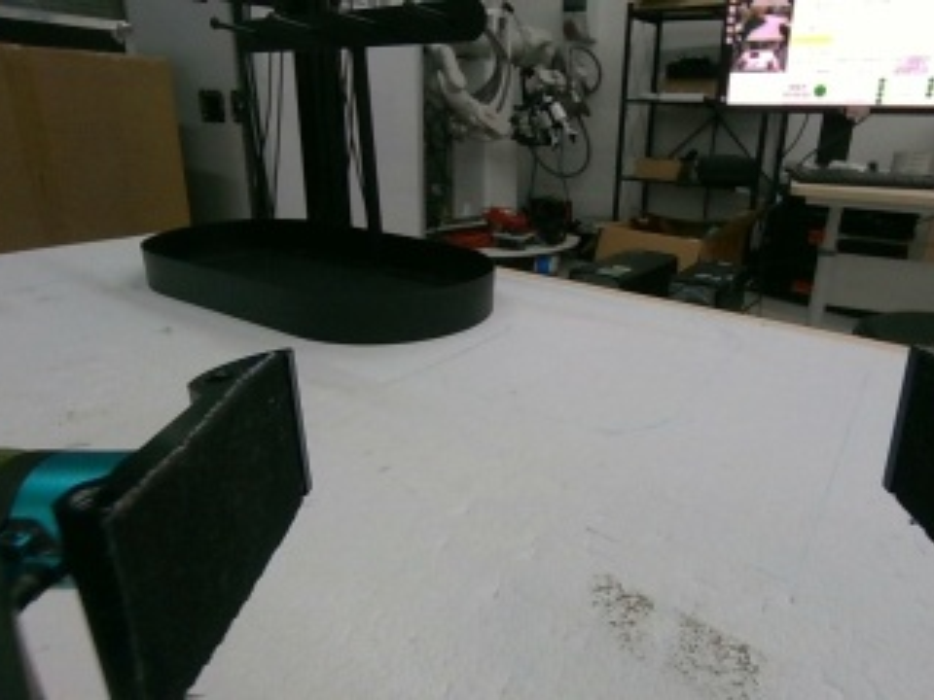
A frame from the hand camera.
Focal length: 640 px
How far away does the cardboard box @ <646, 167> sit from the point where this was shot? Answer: 2936 millimeters
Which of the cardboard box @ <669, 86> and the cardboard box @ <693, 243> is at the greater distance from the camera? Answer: the cardboard box @ <669, 86>
